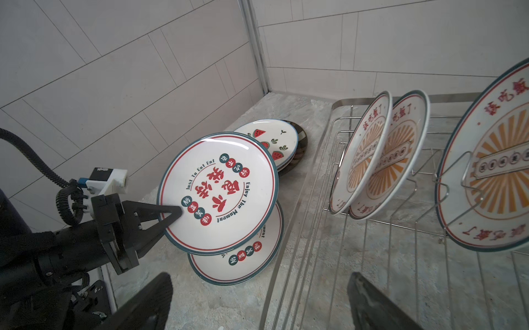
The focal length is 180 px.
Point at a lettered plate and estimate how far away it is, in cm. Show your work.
Location: (219, 179)
Opposite edges: (204, 137), (233, 249)
Apparent span = sqrt((233 - 204)**2 + (249 - 137)**2) = 116 px
Actual span ~ 19.6 cm
Distance = focal length * actual span / apparent span = 180 * 19.6 / 116 = 30.4 cm
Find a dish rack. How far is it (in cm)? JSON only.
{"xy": [456, 288], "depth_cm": 23.6}
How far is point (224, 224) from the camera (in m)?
0.280
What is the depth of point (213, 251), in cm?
25.2
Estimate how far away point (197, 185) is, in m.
0.320
